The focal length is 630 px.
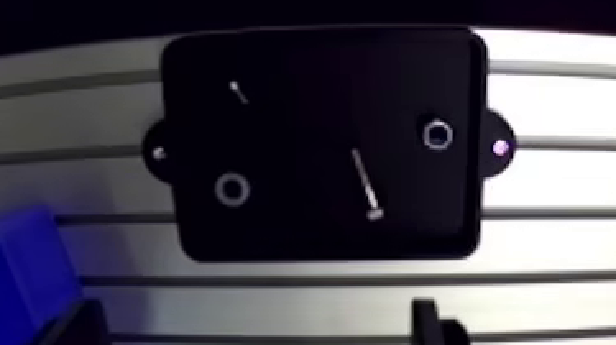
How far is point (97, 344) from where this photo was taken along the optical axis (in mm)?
164

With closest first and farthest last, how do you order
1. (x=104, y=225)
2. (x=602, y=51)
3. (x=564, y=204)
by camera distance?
(x=602, y=51), (x=564, y=204), (x=104, y=225)

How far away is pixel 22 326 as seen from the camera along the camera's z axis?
0.473 metres

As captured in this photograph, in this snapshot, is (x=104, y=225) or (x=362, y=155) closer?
(x=362, y=155)

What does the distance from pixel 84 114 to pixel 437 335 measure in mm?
340

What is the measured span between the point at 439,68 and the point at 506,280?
16.2 centimetres

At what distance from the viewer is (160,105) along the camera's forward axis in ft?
1.344

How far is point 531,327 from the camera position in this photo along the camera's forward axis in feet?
1.428

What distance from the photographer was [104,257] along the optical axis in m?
0.449

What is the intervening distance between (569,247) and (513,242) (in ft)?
0.138

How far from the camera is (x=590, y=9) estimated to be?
1130 millimetres

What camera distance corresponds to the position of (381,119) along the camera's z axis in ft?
1.292

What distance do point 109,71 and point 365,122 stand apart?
17.4cm

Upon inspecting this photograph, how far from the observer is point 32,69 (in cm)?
40.8

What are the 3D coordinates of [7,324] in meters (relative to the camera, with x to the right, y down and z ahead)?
(-0.252, 0.119, 0.469)

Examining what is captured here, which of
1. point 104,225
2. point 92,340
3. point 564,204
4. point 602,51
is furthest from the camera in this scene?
point 104,225

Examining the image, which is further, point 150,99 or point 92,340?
point 150,99

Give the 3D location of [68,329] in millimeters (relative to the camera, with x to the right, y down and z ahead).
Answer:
(-62, 39, 149)

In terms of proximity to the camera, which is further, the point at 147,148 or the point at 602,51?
the point at 147,148

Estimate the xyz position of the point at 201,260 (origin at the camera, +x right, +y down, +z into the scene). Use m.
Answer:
(-0.073, 0.059, 0.421)

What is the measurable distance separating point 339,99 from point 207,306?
0.182 m

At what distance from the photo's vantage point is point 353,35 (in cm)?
37.9

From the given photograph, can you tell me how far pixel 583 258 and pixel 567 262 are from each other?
0.042 feet
